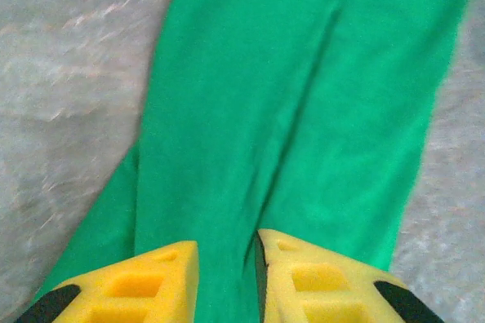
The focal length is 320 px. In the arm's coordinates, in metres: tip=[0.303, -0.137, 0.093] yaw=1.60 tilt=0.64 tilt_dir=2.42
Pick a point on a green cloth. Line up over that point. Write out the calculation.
Green cloth: at (304, 46)
Spot straight below the gripper: (158, 196)
Error right in the picture: about 0.098 m
Error up in the picture: about 0.087 m
Picture right, in the arm's axes = (cos(yaw), sin(yaw)) = (cos(1.60), sin(1.60)) = (-0.029, 1.000)
Picture up, in the arm's axes = (-sin(yaw), cos(yaw)) = (-1.000, -0.029)
Move = error right * picture right + error up * picture up = 0.098 * (-0.029, 1.000) + 0.087 * (-1.000, -0.029) = (-0.090, 0.095) m
Goal = tip + move = (0.303, -0.137) + (-0.090, 0.095) = (0.213, -0.042) m
Distance to move = sqrt((-0.090)^2 + 0.095^2) = 0.131 m
Lined up to begin with (within 0.02 m)? 0.131 >= 0.02, so no
